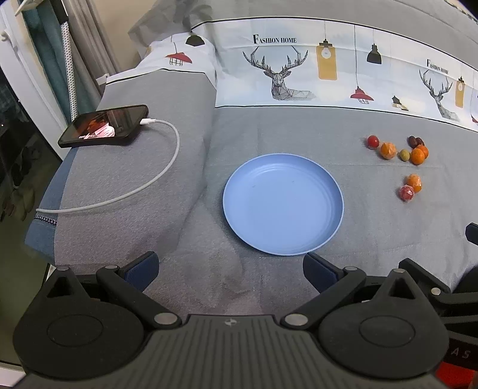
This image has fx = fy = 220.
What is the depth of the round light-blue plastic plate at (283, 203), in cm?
36.2
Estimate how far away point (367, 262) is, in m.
0.294
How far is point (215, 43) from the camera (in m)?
0.538
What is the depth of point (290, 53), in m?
0.538
